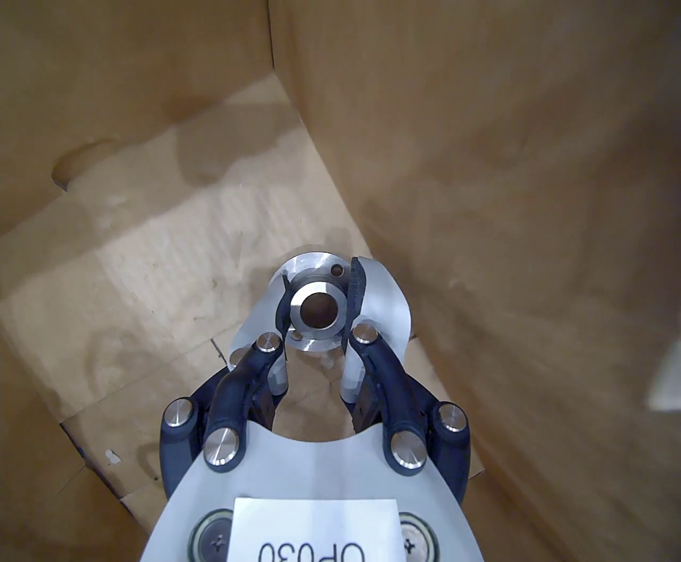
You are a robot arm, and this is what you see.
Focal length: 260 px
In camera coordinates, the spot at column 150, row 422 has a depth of 5.8 inches.
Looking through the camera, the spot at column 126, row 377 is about 5.6 inches away.
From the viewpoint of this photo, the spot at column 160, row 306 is 5.6 inches away.
